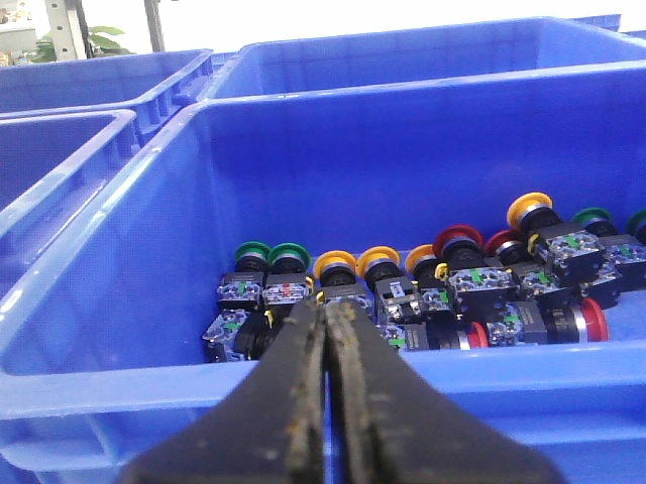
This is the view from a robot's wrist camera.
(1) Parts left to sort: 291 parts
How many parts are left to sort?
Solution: There are 291 parts left to sort.
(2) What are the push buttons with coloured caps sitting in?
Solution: A blue plastic bin
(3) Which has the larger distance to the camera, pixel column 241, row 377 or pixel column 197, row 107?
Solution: pixel column 197, row 107
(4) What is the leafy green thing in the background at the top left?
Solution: A plant
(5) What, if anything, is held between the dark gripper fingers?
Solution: Nothing
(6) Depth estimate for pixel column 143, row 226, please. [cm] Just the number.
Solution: 28.2
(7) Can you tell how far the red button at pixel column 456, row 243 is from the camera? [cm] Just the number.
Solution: 38.5
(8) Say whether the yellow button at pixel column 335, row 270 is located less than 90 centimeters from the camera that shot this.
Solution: Yes
